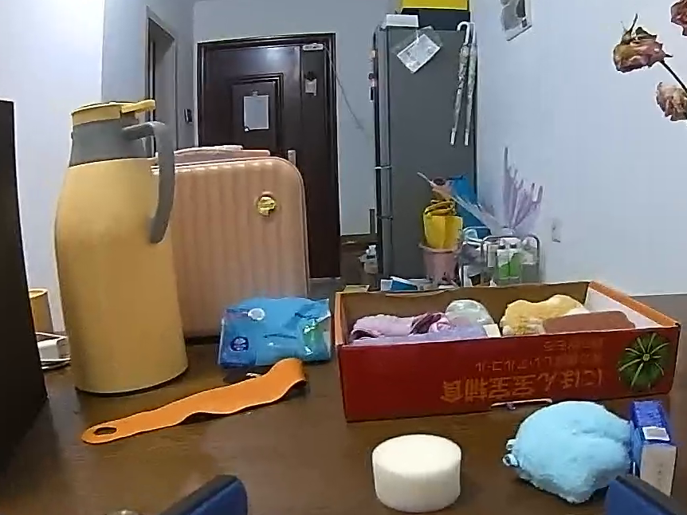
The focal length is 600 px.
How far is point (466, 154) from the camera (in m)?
3.27
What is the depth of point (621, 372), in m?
0.54
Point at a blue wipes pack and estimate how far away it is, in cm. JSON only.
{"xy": [272, 330], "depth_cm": 65.7}
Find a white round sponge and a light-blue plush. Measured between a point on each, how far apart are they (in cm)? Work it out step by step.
White round sponge: at (416, 471), depth ≈ 37.0 cm
Light-blue plush: at (571, 450), depth ≈ 38.8 cm
Difference across the image ≈ 10.4 cm
Depth difference = 38.8 - 37.0 = 1.8 cm
Distance = √(difference across the image² + depth difference²) = √(10.4² + 1.8²) = 10.6 cm
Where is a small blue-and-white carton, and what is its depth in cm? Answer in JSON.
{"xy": [653, 442], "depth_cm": 35.0}
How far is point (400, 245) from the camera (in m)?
3.37
